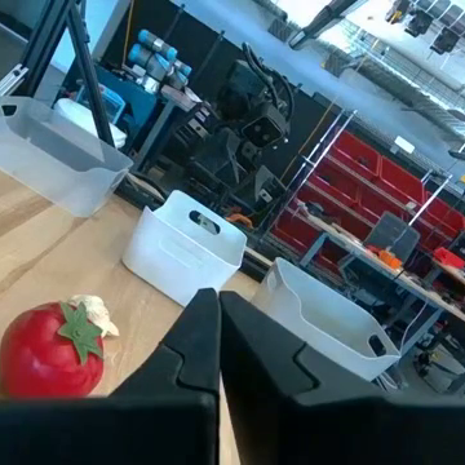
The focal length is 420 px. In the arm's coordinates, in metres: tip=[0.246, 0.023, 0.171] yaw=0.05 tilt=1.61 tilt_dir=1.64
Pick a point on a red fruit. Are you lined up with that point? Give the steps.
Red fruit: pixel (52, 341)
Where the gripper would land if lowered vertically: below the picture
Error right in the picture: about -0.028 m
Error up in the picture: about 0.127 m
Picture right, in the arm's axes = (cos(yaw), sin(yaw)) = (cos(0.05), sin(0.05)) = (0.999, 0.050)
Picture up, in the arm's axes = (-sin(yaw), cos(yaw)) = (-0.050, 0.999)
Move = error right * picture right + error up * picture up = -0.028 * (0.999, 0.050) + 0.127 * (-0.050, 0.999) = (-0.034, 0.125) m
Target = tip + move = (0.246, 0.023) + (-0.034, 0.125) = (0.212, 0.148) m
Distance to move = sqrt((-0.034)^2 + 0.125^2) = 0.130 m
Lined up (within 0.02 m)? 0.130 >= 0.02, so no
